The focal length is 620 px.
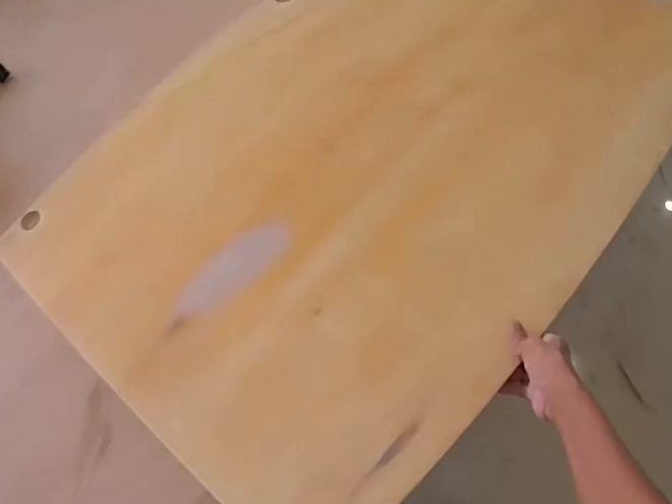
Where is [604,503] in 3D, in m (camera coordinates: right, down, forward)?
(0.242, 0.203, 0.469)

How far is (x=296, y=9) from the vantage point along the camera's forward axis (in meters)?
0.995

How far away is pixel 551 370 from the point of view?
2.060ft

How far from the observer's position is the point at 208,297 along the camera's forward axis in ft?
2.593

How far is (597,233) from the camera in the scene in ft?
2.621

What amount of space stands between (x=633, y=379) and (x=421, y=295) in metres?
1.071

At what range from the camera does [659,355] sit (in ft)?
5.123

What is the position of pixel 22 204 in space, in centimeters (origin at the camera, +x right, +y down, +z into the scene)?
(-49.0, -8.9, 88.9)

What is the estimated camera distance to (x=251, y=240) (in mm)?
818

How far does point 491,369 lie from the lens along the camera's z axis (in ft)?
2.360

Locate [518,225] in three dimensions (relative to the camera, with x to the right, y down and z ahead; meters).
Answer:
(0.243, -0.041, 0.796)

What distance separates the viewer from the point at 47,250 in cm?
84.7

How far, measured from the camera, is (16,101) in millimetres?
1015
